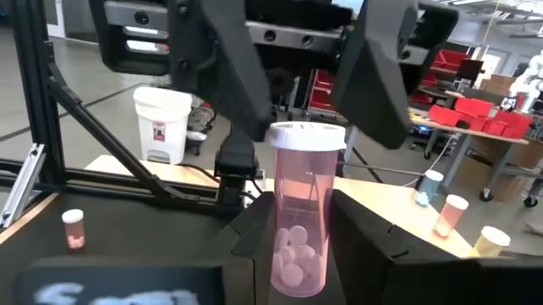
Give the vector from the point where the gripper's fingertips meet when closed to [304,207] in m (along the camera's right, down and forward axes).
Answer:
(0.001, 0.001, -0.012)

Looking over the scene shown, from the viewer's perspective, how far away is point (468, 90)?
3.029 meters

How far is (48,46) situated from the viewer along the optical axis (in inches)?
17.84

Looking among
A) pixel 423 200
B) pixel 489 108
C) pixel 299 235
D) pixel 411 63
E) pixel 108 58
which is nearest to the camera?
pixel 299 235

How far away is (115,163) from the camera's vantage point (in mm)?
683

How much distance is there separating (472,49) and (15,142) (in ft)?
20.080

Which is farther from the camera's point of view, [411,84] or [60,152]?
[60,152]

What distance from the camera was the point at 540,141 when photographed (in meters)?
2.743

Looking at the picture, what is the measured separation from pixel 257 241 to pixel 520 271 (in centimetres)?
4.7

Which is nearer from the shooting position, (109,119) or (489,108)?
(489,108)

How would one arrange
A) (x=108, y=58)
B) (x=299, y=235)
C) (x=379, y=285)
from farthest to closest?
(x=108, y=58) > (x=299, y=235) > (x=379, y=285)

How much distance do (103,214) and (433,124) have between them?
2665mm

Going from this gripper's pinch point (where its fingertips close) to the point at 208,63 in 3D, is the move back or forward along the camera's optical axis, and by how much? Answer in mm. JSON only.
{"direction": "forward", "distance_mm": 22}

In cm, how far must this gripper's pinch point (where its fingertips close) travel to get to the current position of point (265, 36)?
9.1

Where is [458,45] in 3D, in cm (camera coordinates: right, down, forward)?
(309.5, -181.4, 450.9)

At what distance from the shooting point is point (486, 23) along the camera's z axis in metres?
4.351

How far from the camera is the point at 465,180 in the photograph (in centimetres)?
316.3

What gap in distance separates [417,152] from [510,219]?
149.1cm

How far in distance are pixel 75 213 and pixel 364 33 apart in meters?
0.487

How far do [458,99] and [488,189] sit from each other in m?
1.068

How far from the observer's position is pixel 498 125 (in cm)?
245.5

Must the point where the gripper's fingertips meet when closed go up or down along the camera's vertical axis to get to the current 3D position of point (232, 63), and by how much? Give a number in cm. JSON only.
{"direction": "up", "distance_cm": 5.0}

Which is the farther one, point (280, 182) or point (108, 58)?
point (108, 58)

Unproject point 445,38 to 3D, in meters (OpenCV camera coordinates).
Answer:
(0.099, -0.067, 0.156)

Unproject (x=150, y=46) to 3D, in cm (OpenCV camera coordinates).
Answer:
(-6.7, -6.0, 15.0)

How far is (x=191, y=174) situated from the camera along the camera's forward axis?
69.5 cm

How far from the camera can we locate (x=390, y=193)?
0.500 m
